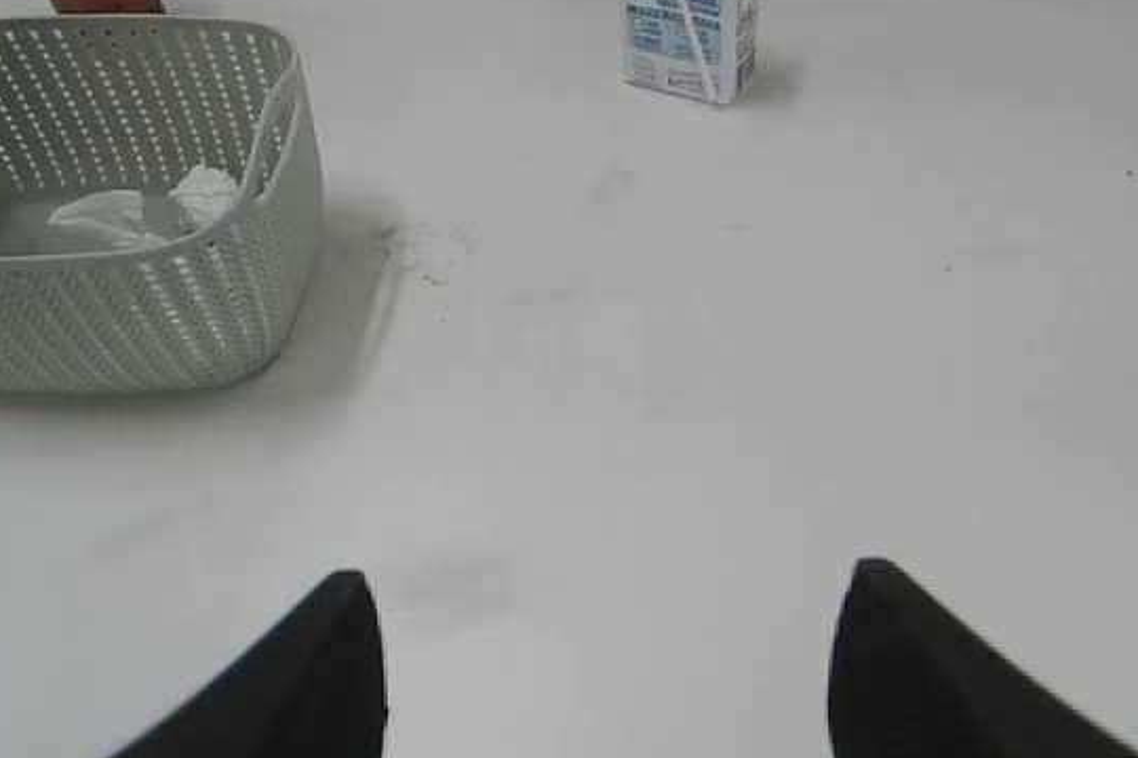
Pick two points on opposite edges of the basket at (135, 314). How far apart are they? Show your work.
Real size ~ 16.8 cm
Edges: (132, 15), (132, 390)
Apparent size = 390 - 15 = 375 px
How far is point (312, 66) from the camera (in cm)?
59.0
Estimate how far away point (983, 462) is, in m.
0.409
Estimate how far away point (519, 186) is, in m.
0.521
